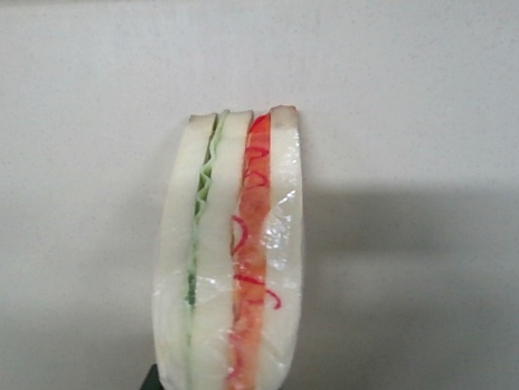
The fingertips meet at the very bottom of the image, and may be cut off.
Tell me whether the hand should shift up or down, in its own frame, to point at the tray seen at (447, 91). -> up
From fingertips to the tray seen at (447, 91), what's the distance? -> roughly 6.1 in
